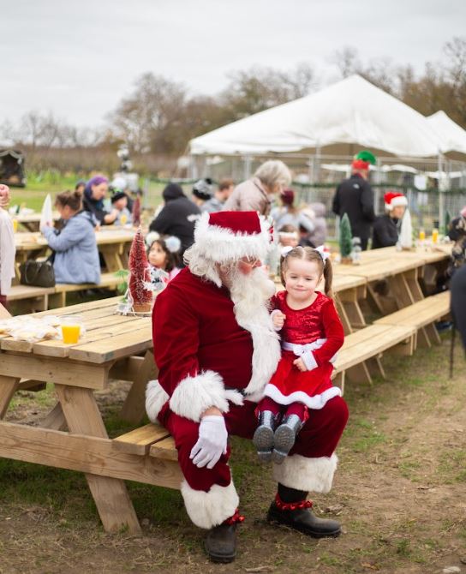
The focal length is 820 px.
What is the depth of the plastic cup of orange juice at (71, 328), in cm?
371.5
